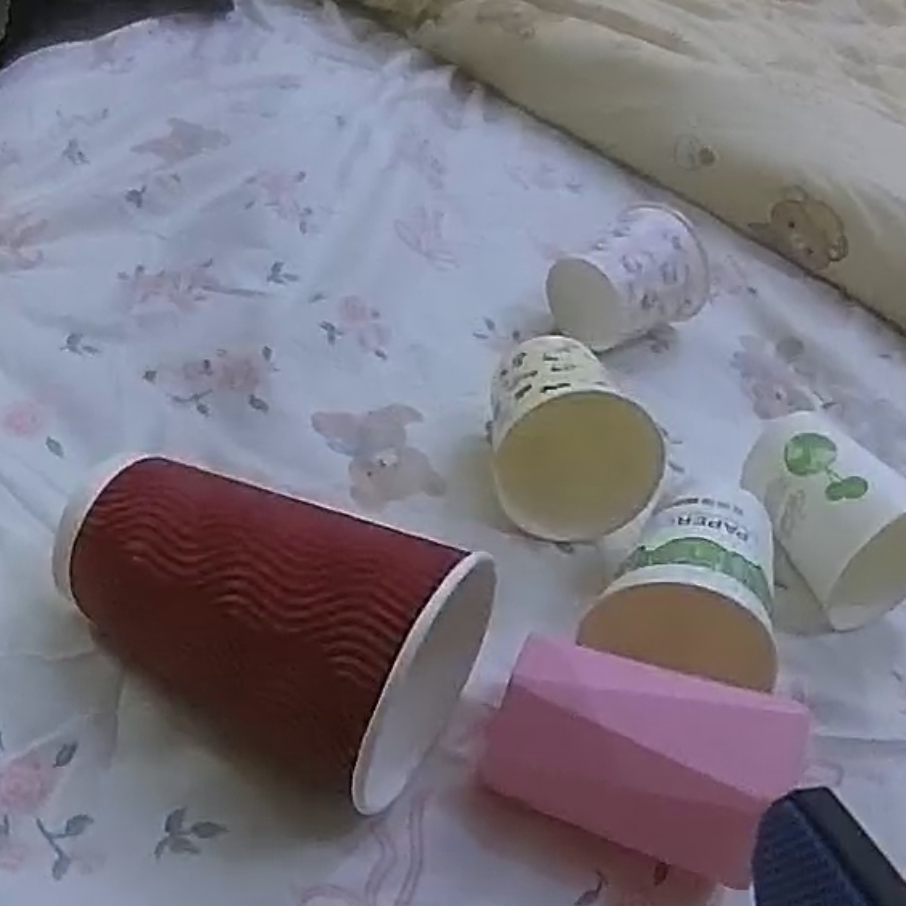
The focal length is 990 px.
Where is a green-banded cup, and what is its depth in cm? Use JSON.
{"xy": [695, 579], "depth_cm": 30.8}
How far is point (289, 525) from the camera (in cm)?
29.5
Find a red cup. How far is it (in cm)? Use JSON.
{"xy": [270, 651], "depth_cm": 27.7}
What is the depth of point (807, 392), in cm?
50.4
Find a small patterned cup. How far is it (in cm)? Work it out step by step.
Pixel: (630, 278)
Opposite edges: (603, 235), (652, 333)
Size in pixels = √((652 − 603)² + (333 − 235)²) = 110 px
Actual size ≈ 5.6 cm
Depth = focal length × actual size / size in pixels = 990 × 5.6 / 110 = 50.4 cm
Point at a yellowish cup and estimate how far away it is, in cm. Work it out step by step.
Pixel: (566, 443)
Opposite edges: (498, 501), (619, 392)
Size in pixels = √((619 − 498)² + (501 − 392)²) = 163 px
Actual size ≈ 6.5 cm
Depth = focal length × actual size / size in pixels = 990 × 6.5 / 163 = 39.5 cm
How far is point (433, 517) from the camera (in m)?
0.399
